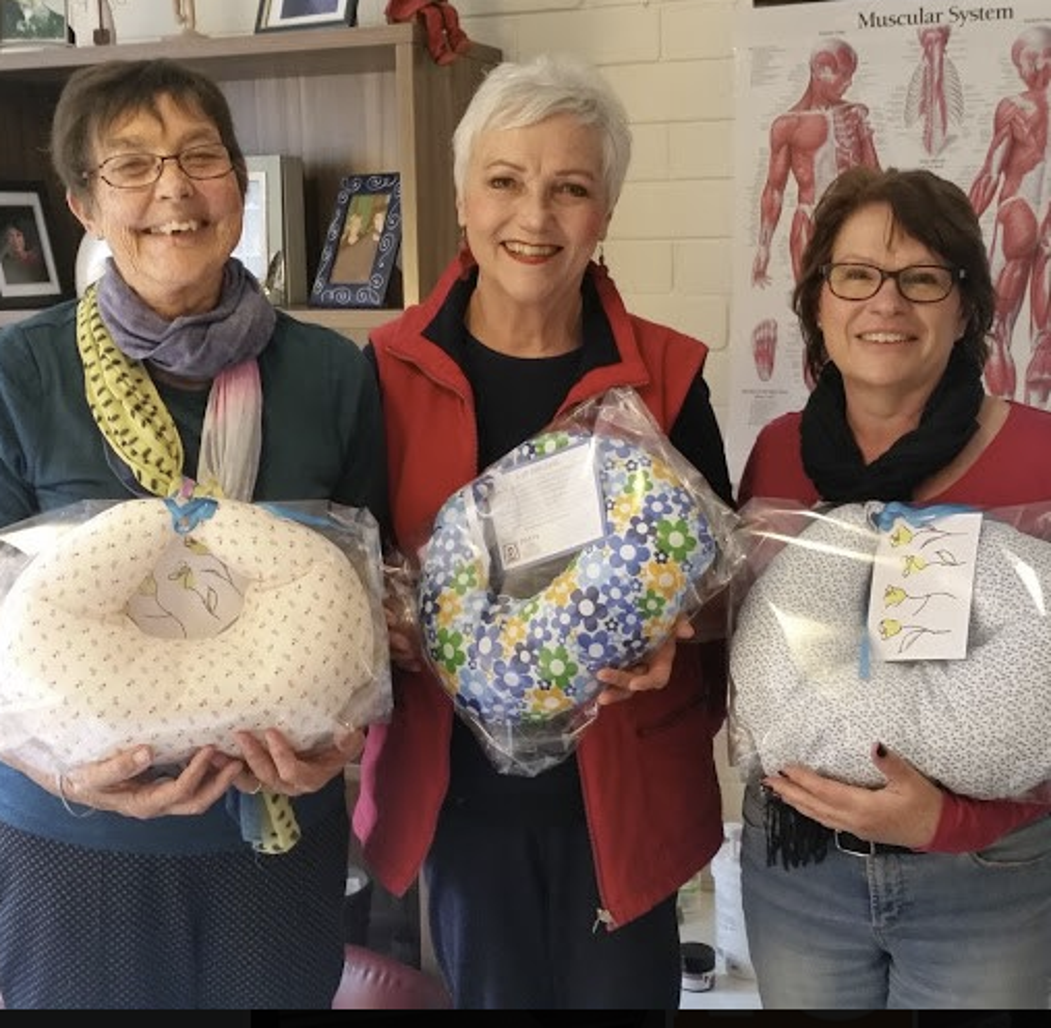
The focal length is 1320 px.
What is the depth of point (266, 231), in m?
2.537
